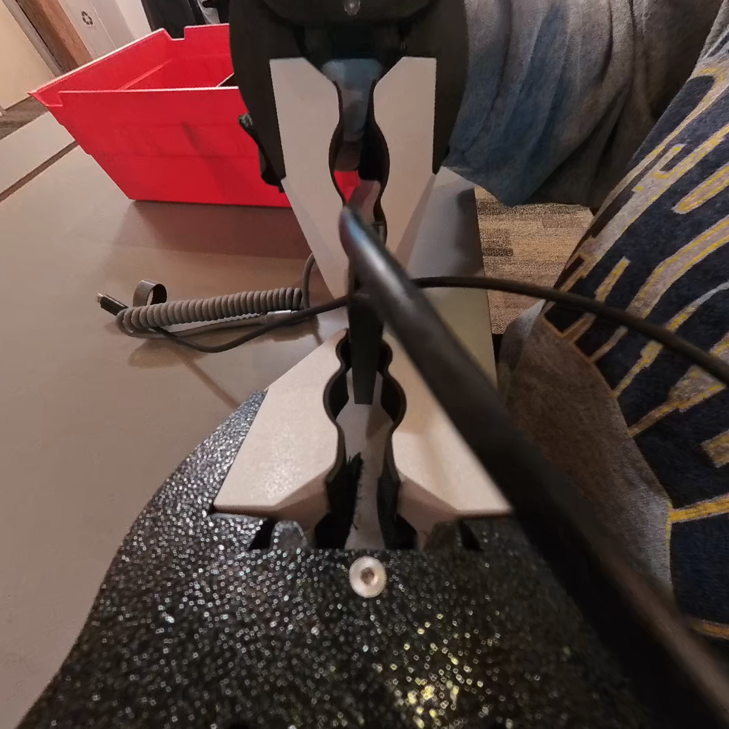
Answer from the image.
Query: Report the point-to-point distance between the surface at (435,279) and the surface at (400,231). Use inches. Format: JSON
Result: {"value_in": 1.0}
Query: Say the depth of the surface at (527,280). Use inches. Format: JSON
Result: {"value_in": 47.1}
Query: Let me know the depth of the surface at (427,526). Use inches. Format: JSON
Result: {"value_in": 2.8}
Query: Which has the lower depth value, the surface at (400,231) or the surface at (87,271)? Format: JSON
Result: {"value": "surface at (400,231)"}
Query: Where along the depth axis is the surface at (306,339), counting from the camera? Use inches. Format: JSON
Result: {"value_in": 8.9}
